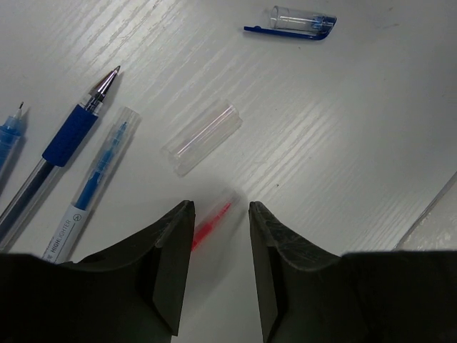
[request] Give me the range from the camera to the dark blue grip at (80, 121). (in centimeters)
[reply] 12.6 centimeters
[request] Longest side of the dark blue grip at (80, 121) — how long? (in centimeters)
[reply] 2.9 centimeters
